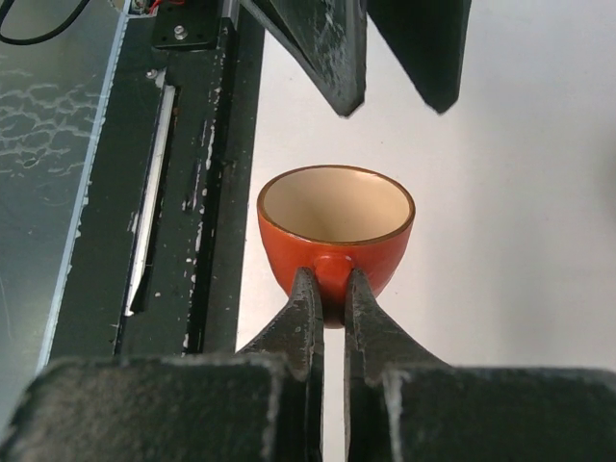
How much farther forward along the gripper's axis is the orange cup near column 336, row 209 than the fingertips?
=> Still 4.4 cm.
